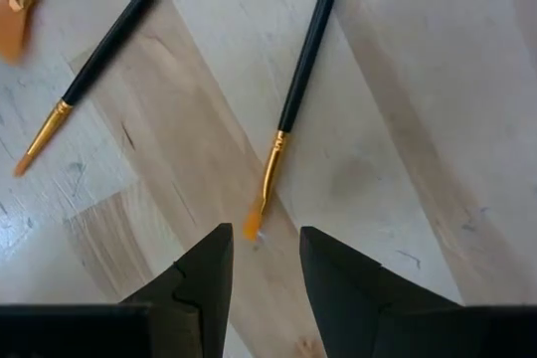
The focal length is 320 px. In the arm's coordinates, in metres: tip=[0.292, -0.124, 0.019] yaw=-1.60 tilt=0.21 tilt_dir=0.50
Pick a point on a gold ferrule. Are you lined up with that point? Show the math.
Gold ferrule: at (59, 114)
Going straight down, the gripper lands at: (267, 227)
Offset right in the image ≈ -0.075 m
Offset up in the image ≈ 0.042 m
Image right, in the arm's axes = (cos(yaw), sin(yaw)) = (cos(-1.60), sin(-1.60)) = (-0.029, -1.000)
Image up, in the arm's axes = (-sin(yaw), cos(yaw)) = (1.000, -0.029)
Move = offset right × image right + offset up × image up = -0.075 × (-0.029, -1.000) + 0.042 × (1.000, -0.029) = (0.044, 0.074) m
Goal = tip + move = (0.292, -0.124) + (0.044, 0.074) = (0.336, -0.050) m
Length of the move = √(0.044² + 0.074²) = 0.086 m
Lined up (within 0.02 m)? 0.086 ≥ 0.02, so no
